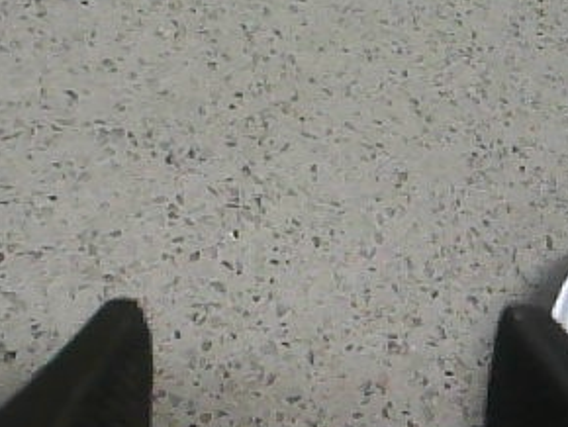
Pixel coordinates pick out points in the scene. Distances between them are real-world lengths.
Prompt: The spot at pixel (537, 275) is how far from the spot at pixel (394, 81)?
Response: 6.6 cm

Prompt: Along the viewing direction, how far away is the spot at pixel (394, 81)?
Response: 27.2 cm

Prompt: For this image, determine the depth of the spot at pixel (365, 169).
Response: 25.6 cm

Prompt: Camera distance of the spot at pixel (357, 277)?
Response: 24.2 cm

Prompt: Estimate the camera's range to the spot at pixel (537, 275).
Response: 26.0 cm

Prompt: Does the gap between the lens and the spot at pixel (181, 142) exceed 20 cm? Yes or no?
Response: yes

